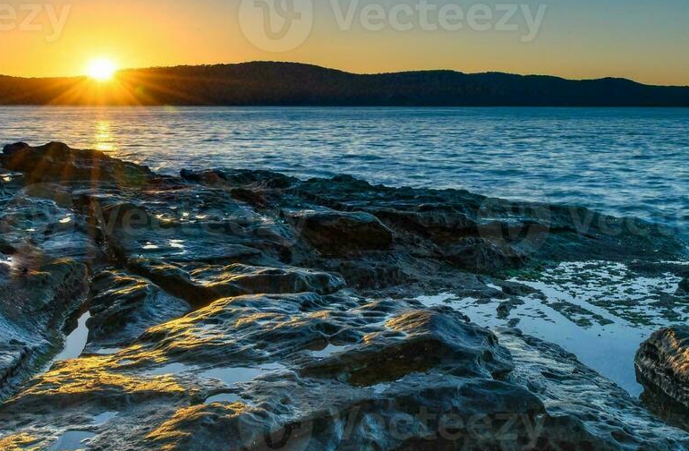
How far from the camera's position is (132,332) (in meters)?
5.94

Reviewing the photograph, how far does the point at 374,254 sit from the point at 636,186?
1560cm

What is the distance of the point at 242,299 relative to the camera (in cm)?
599

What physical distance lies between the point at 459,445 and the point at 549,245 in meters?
8.36

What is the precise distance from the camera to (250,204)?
44.2 feet

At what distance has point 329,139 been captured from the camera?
50.7 m

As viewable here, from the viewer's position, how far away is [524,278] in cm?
1001

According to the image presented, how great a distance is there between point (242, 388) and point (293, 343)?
0.86 meters

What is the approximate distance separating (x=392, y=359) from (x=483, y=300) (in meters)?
4.14

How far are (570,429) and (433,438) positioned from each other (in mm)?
887

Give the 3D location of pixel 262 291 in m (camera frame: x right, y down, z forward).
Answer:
(-0.81, 0.66, 6.92)

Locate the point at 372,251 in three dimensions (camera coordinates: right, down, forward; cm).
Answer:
(40, 37, 1004)

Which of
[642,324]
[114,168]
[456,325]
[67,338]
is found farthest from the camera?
[114,168]

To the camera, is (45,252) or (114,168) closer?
(45,252)

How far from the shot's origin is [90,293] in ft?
23.9

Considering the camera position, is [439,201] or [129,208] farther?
[439,201]

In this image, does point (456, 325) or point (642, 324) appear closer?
point (456, 325)

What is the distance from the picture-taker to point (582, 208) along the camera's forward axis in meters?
15.5

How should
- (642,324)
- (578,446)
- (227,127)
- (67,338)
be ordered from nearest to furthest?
(578,446)
(67,338)
(642,324)
(227,127)

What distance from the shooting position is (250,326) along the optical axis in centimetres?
531

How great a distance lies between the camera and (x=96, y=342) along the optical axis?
5794 millimetres

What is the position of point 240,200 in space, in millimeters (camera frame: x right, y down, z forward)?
(-2022, -465, 13662)

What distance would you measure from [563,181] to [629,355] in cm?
1781
